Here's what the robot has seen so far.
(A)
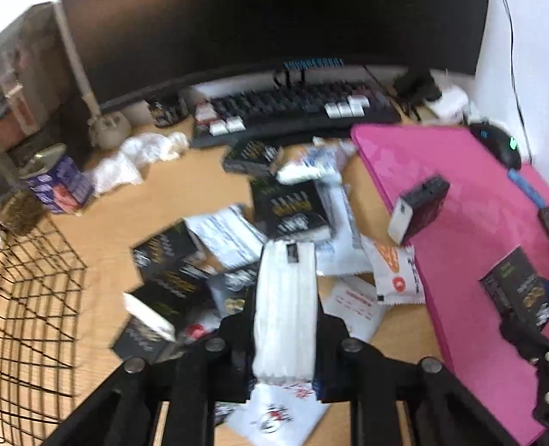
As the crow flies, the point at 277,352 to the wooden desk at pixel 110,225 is 293mm.
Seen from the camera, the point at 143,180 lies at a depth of 325mm.
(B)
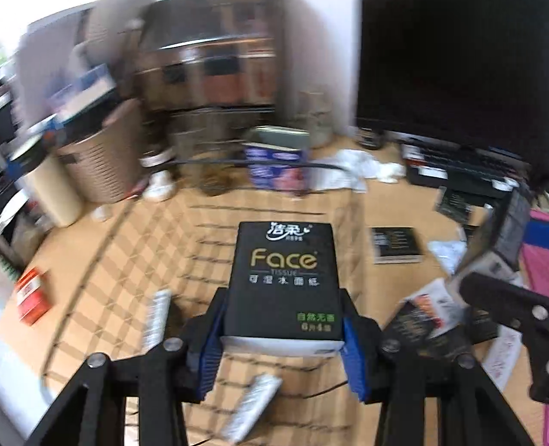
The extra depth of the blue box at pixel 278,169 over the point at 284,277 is 257mm.
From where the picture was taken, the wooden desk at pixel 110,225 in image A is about 279mm away.
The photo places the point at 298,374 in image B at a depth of 226mm.
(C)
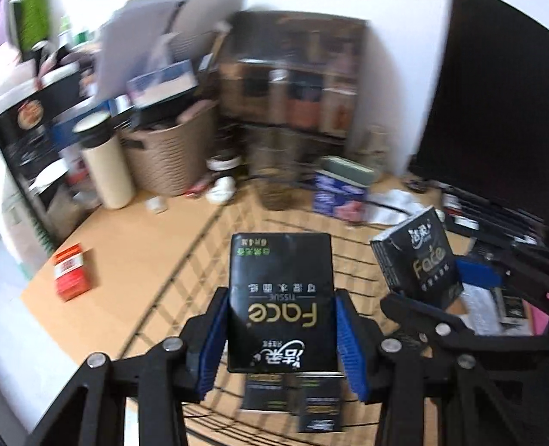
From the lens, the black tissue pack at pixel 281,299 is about 107mm away.
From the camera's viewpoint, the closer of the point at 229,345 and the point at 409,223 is the point at 229,345.
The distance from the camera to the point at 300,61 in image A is 268mm.
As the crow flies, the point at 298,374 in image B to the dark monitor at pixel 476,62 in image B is 438mm.
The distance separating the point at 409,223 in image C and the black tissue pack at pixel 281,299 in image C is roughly 85mm.
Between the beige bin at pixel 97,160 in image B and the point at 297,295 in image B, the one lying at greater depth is the beige bin at pixel 97,160 in image B.
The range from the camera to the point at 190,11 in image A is 201mm.
